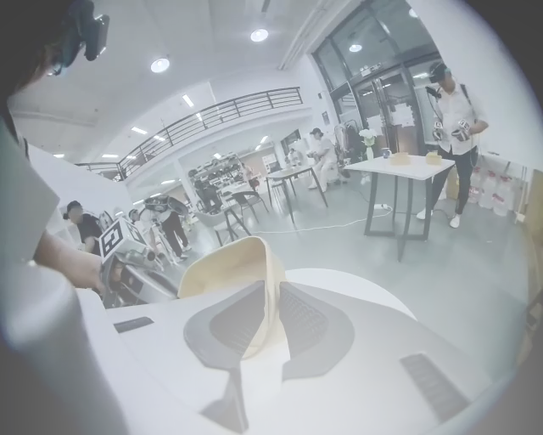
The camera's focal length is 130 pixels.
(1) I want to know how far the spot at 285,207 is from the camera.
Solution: Approximately 261 cm.
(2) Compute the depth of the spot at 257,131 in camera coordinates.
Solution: Approximately 422 cm.
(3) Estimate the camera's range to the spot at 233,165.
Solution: Approximately 431 cm.
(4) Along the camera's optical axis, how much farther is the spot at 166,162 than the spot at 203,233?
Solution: Approximately 57 cm.
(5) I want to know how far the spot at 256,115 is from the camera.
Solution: Approximately 373 cm.
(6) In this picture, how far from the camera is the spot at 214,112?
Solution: Approximately 355 cm.
